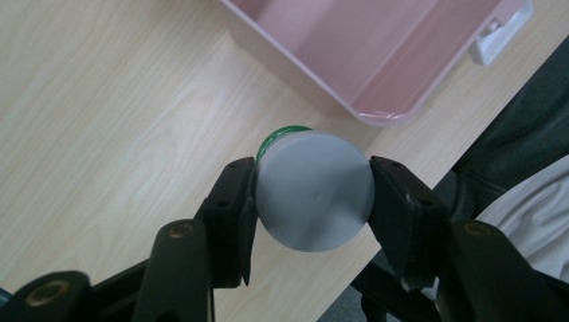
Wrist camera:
Q: Estimate the camera's range to the grey lid located at x=313, y=189. Answer in inches. A rough figure will do.
A: Roughly 4 inches
Q: With the gripper opened to 3 inches, will the grey lid located at x=313, y=189 fit between the fingers?
A: Yes
Q: Give the depth of the box located at x=376, y=46 relative to the camera. Answer in inches. A rough figure will do.
A: Roughly 11 inches
